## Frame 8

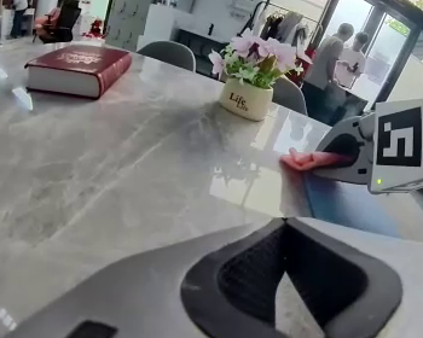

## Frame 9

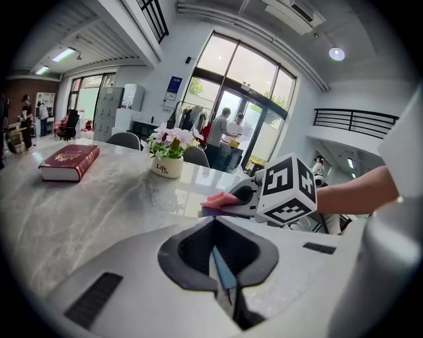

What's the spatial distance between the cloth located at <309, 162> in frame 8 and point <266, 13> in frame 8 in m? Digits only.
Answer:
2.93
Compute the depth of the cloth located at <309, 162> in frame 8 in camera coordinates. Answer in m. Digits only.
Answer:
0.23
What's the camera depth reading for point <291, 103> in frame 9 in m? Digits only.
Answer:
2.81
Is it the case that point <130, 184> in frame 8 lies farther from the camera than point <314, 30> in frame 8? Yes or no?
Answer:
no
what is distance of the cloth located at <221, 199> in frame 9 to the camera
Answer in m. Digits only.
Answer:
0.21
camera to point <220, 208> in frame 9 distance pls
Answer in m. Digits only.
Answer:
0.23
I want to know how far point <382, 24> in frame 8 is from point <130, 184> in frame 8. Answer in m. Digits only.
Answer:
3.80
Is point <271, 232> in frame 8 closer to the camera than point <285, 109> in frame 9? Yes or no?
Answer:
yes
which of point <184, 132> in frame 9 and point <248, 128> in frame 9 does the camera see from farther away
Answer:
point <248, 128> in frame 9
